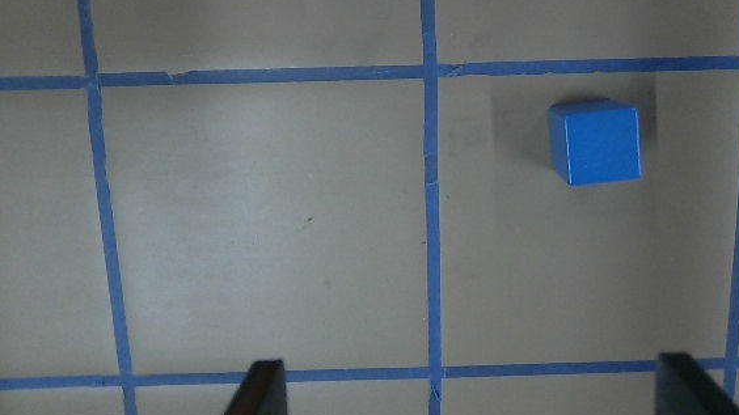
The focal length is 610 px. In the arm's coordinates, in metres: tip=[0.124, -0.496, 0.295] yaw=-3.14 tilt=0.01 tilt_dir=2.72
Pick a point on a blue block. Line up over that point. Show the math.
Blue block: at (595, 136)
Where the gripper would land: (435, 182)
Gap right in the image ≈ 0.105 m
Gap up in the image ≈ 0.037 m
Image right, in the arm's axes = (cos(yaw), sin(yaw)) = (cos(-3.14), sin(-3.14)) = (-1.000, -0.002)
Image up, in the arm's axes = (-sin(yaw), cos(yaw)) = (0.002, -1.000)
Move = gap right * image right + gap up * image up = 0.105 * (-1.000, -0.002) + 0.037 * (0.002, -1.000) = (-0.105, -0.037) m
Goal = tip + move = (0.124, -0.496) + (-0.105, -0.037) = (0.019, -0.533) m
Distance to move = sqrt((-0.105)^2 + (-0.037)^2) = 0.111 m
Lined up already (within 0.02 m)? 0.111 >= 0.02, so no
